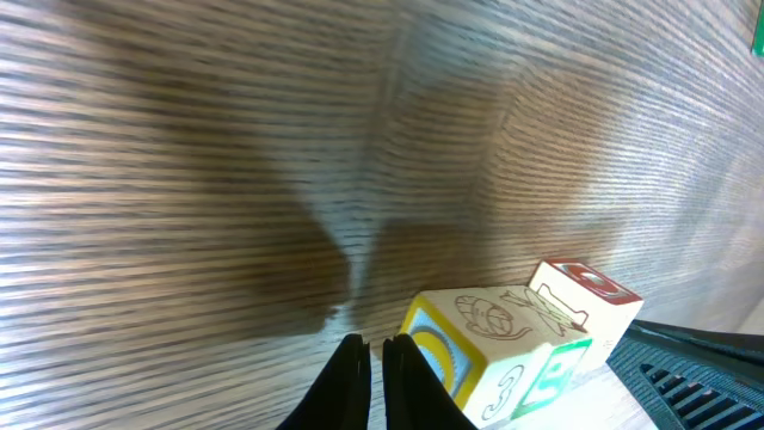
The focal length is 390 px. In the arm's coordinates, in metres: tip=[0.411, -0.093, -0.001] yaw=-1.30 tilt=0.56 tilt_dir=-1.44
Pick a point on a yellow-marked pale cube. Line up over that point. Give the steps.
Yellow-marked pale cube: at (503, 356)
Spot straight below the gripper: (354, 318)
Offset right in the picture: about 0.028 m
Offset up in the picture: about -0.004 m
Picture right, in the arm's axes = (cos(yaw), sin(yaw)) = (cos(-1.30), sin(-1.30)) = (0.267, -0.964)
Picture up, in the arm's axes = (-sin(yaw), cos(yaw)) = (0.964, 0.267)
Move = offset right * picture right + offset up * picture up = 0.028 * (0.267, -0.964) + (-0.004) * (0.964, 0.267) = (0.004, -0.028) m
Target = tip + move = (0.411, -0.093) + (0.004, -0.028) = (0.415, -0.121) m
Distance to move = sqrt(0.004^2 + (-0.028)^2) = 0.028 m
Lined up before the move (within 0.02 m)? 0.028 >= 0.02, so no
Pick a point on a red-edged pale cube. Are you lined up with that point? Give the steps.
Red-edged pale cube: at (601, 305)
Spot straight below the gripper: (354, 318)
Offset right in the picture: about 0.080 m
Offset up in the picture: about -0.013 m (measured in the arm's xy plane; from this camera angle, the point appears above the landing spot)
Picture right, in the arm's axes = (cos(yaw), sin(yaw)) = (cos(-1.30), sin(-1.30)) = (0.267, -0.964)
Picture up, in the arm's axes = (-sin(yaw), cos(yaw)) = (0.964, 0.267)
Move = offset right * picture right + offset up * picture up = 0.080 * (0.267, -0.964) + (-0.013) * (0.964, 0.267) = (0.009, -0.081) m
Target = tip + move = (0.411, -0.093) + (0.009, -0.081) = (0.420, -0.174) m
Distance to move = sqrt(0.009^2 + (-0.081)^2) = 0.081 m
Lined up (within 0.02 m)? 0.081 >= 0.02, so no
